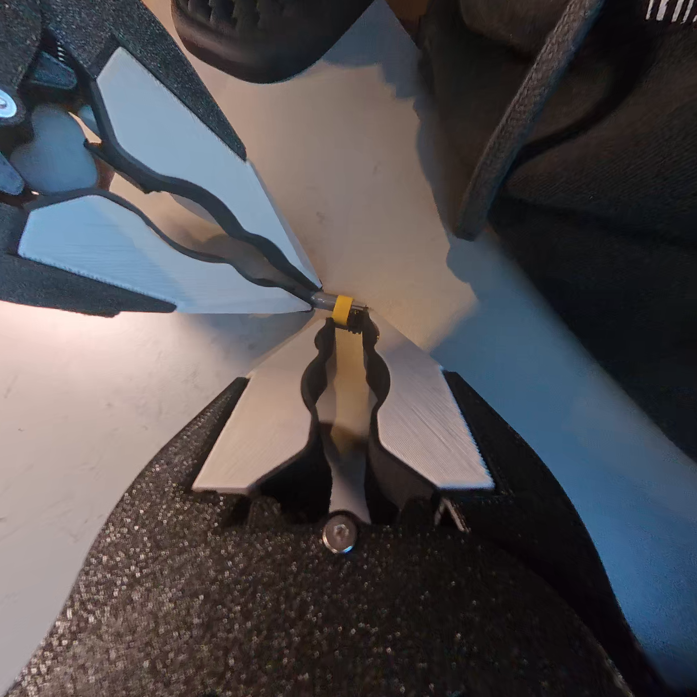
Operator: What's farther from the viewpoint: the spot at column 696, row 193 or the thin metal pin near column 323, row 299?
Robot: The thin metal pin near column 323, row 299 is further.
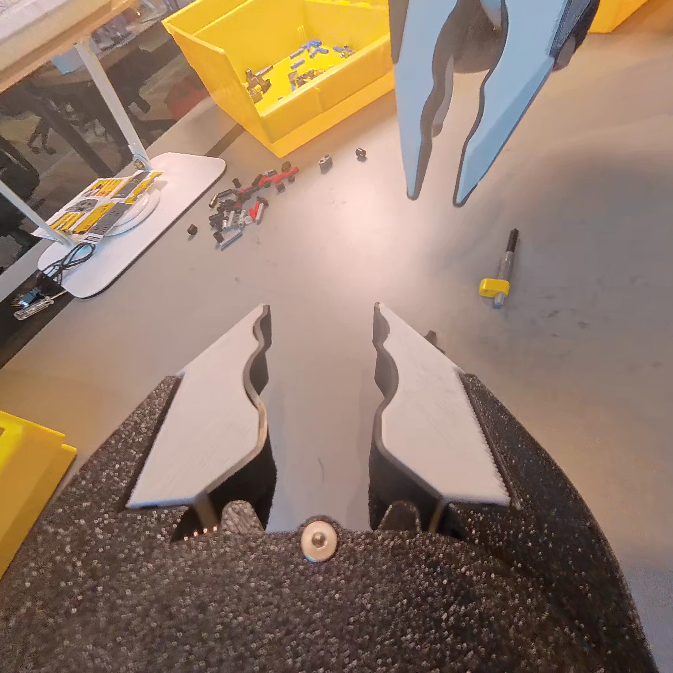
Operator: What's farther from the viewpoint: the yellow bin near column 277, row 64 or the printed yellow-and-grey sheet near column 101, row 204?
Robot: The yellow bin is further.
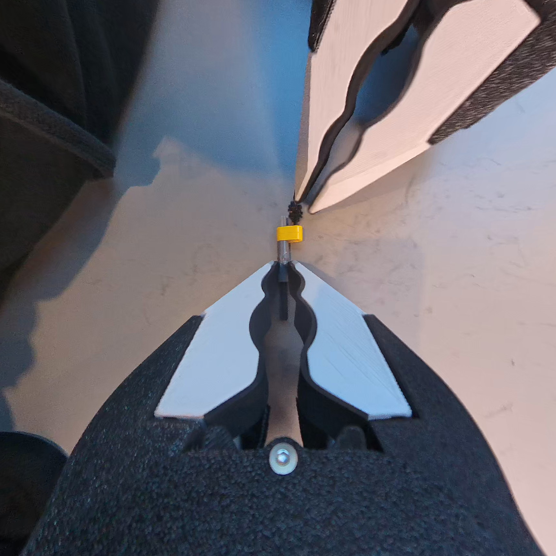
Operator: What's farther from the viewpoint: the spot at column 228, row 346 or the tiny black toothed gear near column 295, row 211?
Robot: The tiny black toothed gear near column 295, row 211 is further.
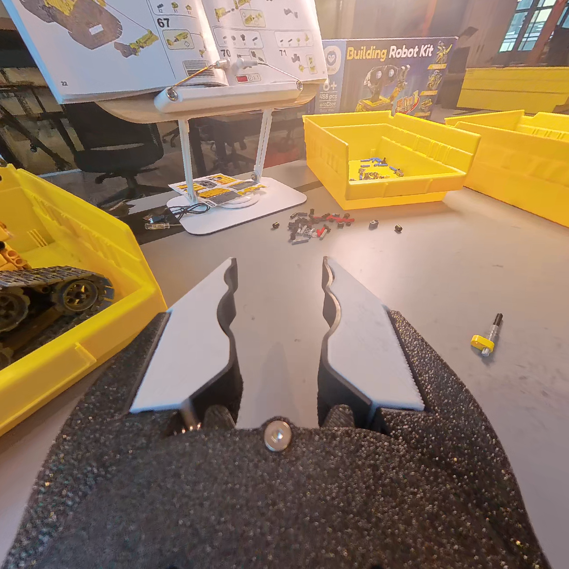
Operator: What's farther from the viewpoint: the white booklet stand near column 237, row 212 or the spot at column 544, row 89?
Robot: The spot at column 544, row 89 is further.
